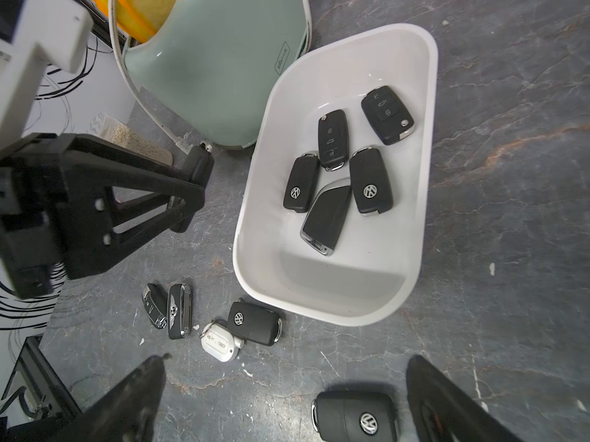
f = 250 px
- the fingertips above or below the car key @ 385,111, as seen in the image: below
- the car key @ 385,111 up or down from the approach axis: up
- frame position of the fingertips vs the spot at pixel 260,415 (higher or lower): higher
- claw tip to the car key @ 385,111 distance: 24 centimeters
